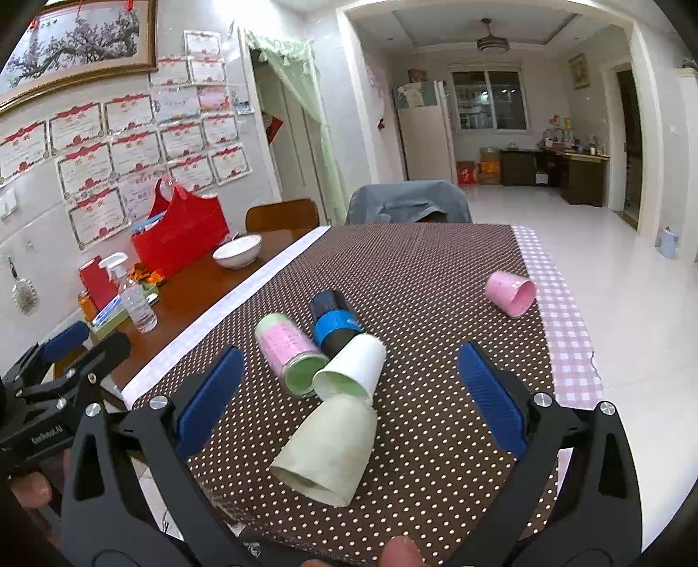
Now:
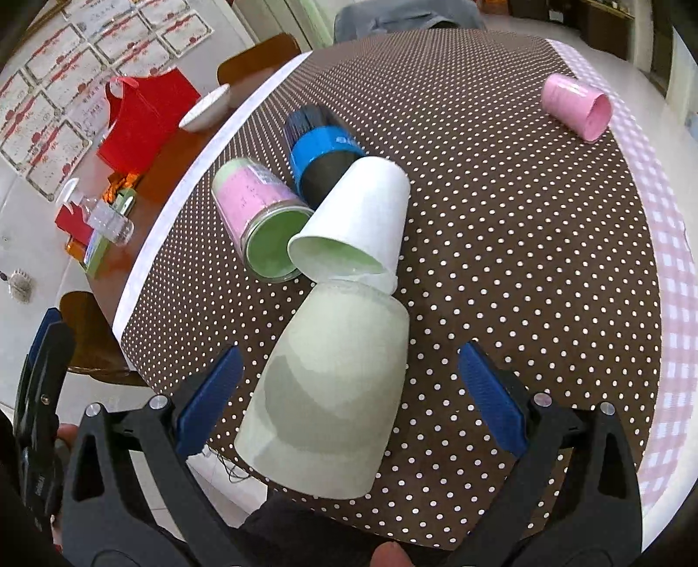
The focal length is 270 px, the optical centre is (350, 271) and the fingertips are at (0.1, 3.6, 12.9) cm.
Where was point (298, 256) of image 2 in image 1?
[317, 383]
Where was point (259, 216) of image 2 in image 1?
[297, 357]
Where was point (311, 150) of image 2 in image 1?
[330, 325]
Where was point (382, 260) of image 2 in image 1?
[366, 389]
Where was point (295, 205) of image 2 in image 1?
[318, 354]
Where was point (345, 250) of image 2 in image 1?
[345, 384]
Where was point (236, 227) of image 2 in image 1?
[280, 358]
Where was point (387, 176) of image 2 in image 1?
[373, 346]
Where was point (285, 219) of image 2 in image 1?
[312, 361]
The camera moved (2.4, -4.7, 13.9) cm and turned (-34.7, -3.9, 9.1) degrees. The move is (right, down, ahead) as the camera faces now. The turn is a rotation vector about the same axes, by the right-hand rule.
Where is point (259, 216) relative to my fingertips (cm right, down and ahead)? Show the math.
In image 1: (297, 357)
Lens distortion: small
Without the rotation = (297, 357) rotated by (34.7, 3.9, -9.1) degrees = (318, 195)
Parallax in x = 318 − 259 = 59 px
Pixels from centre = 318 − 350 = -32 px
Depth = (focal length × move right − pixels from centre × move ahead) / parallax = (270 × 2.4 − (-32) × 13.9) / 59 = (648 − (-444.8)) / 59 = 1092.8 / 59 = 18.5 cm
Right of the camera ≈ -6.6 cm
Down from the camera ≈ -3.9 cm
From the fingertips = (right, down, depth) − fingertips = (-6.6, -3.9, 18.5) − (0.1, 3.6, 12.9) = (-6.7, -7.5, 5.6) cm
If I closed now, would that point be between the fingertips? no
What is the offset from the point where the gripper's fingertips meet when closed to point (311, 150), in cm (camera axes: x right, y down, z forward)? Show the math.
In image 1: (330, 325)
Lens distortion: too large to triangulate
Depth by eye ≈ 19.9 cm
Right of the camera ≈ -3.1 cm
Down from the camera ≈ -9.6 cm
From the fingertips = (right, down, depth) − fingertips = (-3.1, -9.6, 19.9) − (0.1, 3.6, 12.9) = (-3.2, -13.2, 7.0) cm
If I closed now, would that point be between the fingertips? no
